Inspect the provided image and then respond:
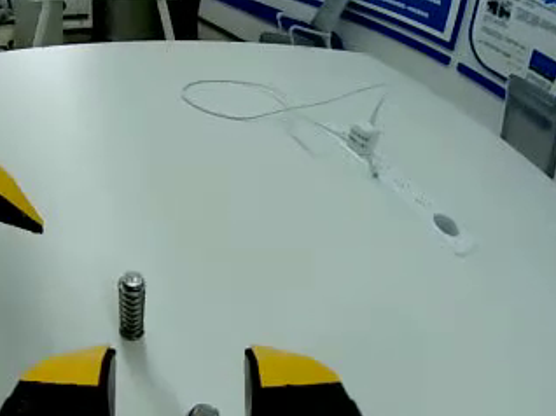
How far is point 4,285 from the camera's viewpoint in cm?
20.8

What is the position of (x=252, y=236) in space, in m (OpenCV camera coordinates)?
(-0.022, 0.026, 0.328)

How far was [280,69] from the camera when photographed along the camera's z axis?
75.8cm

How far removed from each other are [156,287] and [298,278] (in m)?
0.115

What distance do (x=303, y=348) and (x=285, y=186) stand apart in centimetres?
19.7

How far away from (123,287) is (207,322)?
0.256ft

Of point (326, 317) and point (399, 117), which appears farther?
point (399, 117)

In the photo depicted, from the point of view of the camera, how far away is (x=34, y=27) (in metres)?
1.987

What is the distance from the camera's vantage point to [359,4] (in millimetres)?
2381

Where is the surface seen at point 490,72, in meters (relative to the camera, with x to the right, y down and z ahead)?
(1.279, -0.713, 1.780)

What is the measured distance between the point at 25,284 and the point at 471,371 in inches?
14.36

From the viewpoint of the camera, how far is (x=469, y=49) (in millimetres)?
1840

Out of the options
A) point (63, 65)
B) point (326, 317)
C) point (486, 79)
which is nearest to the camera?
point (326, 317)

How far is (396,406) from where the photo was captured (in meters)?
0.230

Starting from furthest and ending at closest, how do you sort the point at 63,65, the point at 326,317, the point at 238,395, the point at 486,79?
the point at 486,79 > the point at 63,65 > the point at 326,317 > the point at 238,395

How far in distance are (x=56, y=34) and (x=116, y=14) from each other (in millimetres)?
502

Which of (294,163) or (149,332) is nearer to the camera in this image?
(149,332)

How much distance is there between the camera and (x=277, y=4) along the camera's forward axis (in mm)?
3103

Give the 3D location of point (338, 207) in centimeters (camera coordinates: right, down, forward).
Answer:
(6.6, 0.0, 40.1)

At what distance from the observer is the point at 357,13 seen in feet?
7.948

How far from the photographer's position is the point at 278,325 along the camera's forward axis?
26.1 cm

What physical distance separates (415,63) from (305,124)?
202.1 cm
